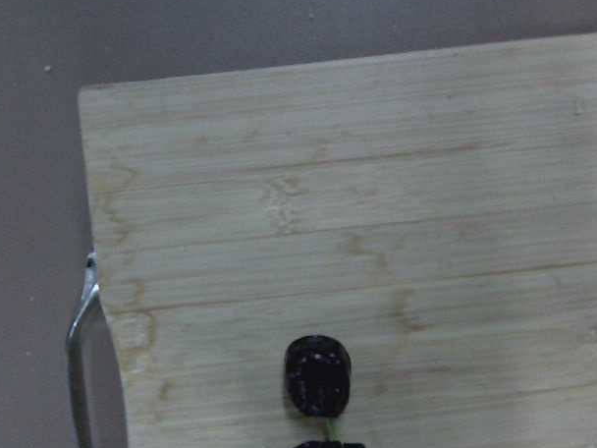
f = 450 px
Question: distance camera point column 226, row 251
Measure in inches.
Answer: 6.7 inches.

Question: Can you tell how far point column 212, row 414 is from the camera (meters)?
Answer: 0.171 meters.

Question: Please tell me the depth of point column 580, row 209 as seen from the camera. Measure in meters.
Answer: 0.170 meters.

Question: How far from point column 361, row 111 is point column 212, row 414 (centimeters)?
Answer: 12.7 centimeters.

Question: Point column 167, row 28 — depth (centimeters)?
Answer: 18.9 centimeters.

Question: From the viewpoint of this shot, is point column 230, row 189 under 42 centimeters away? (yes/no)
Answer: Yes.

